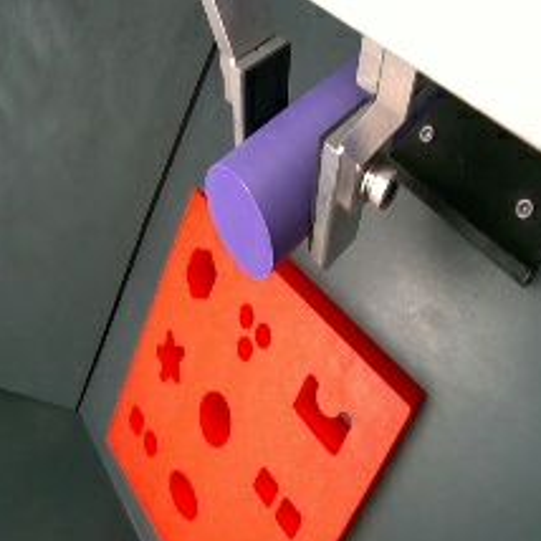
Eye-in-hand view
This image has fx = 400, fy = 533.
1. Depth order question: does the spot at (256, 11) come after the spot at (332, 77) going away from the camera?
no
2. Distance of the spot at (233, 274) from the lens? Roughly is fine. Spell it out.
thirteen inches
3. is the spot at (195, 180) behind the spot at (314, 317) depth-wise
yes
